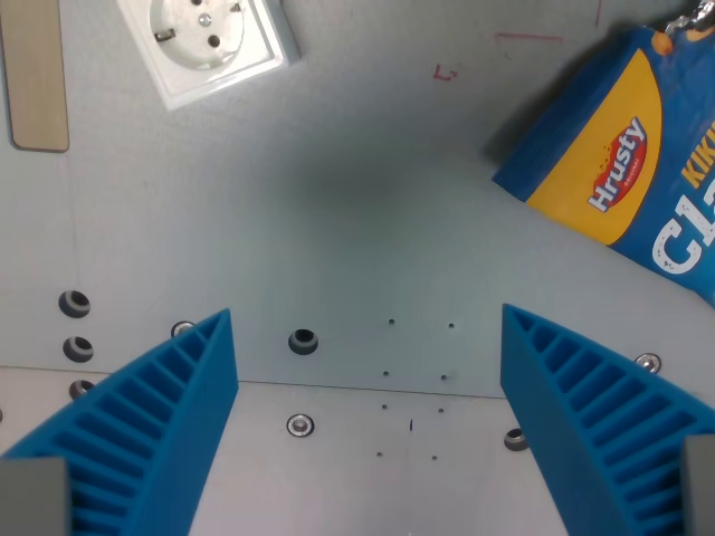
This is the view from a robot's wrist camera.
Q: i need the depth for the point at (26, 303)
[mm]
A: The depth is 333 mm.
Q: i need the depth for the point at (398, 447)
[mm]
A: The depth is 375 mm.
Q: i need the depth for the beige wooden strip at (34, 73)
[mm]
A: The depth is 288 mm.
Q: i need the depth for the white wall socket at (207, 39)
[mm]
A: The depth is 266 mm.
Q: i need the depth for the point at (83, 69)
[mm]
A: The depth is 288 mm.
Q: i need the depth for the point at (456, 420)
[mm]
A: The depth is 368 mm.
